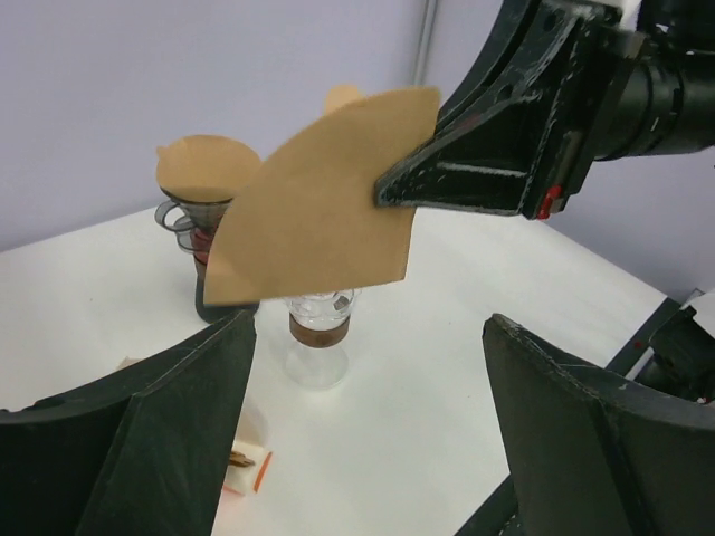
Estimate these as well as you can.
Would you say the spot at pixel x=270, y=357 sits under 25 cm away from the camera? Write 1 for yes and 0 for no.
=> 0
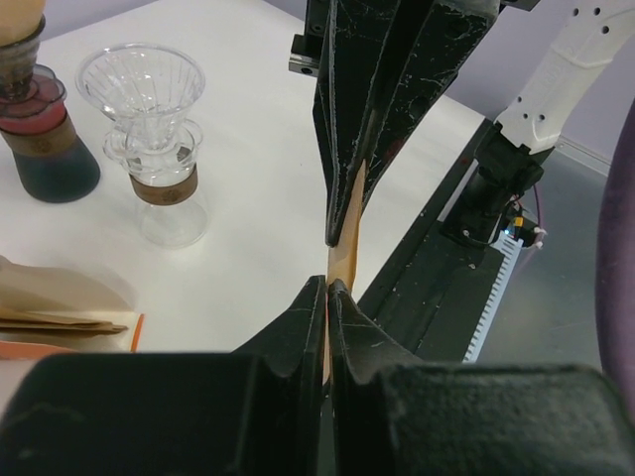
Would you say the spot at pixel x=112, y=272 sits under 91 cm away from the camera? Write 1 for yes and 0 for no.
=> 1
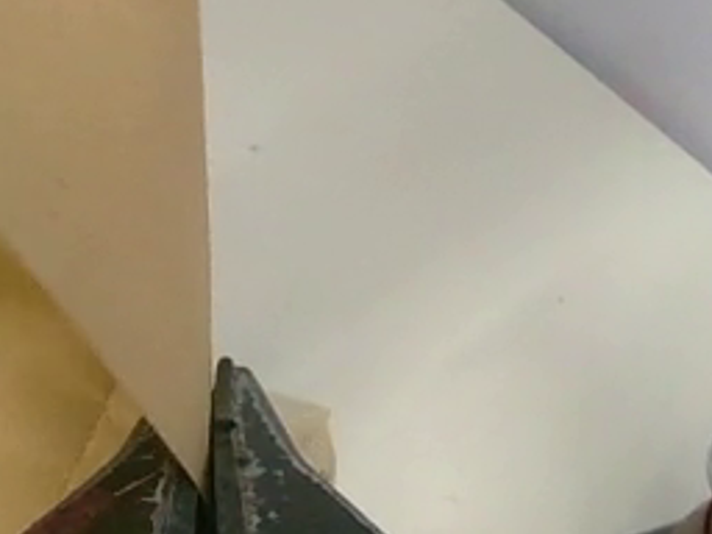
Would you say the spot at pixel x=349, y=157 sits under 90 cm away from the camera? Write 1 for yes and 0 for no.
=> 1
